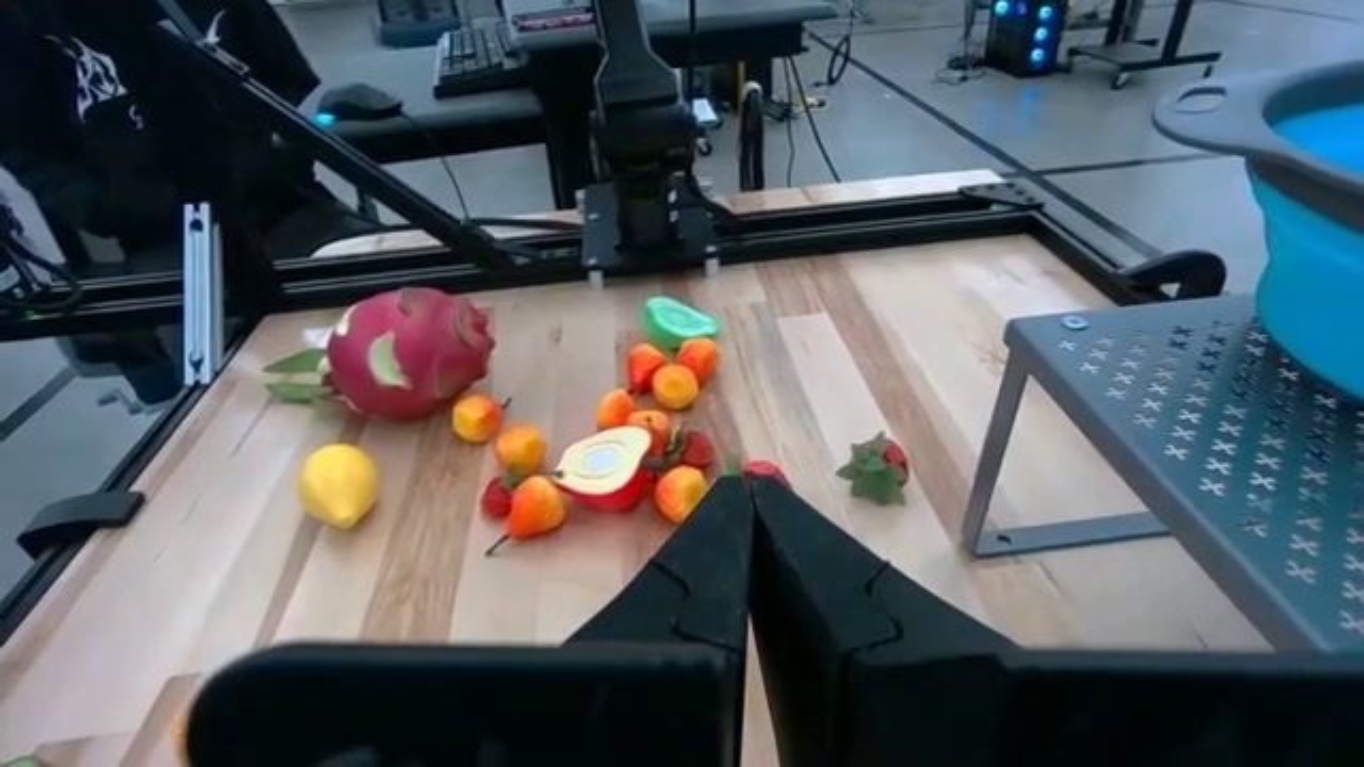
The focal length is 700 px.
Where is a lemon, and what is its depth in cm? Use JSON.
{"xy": [337, 478], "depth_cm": 39.2}
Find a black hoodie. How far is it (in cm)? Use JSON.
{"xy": [77, 148], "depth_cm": 101.7}
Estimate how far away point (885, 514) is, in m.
0.39
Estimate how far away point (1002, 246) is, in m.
0.65
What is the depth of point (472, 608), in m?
0.35
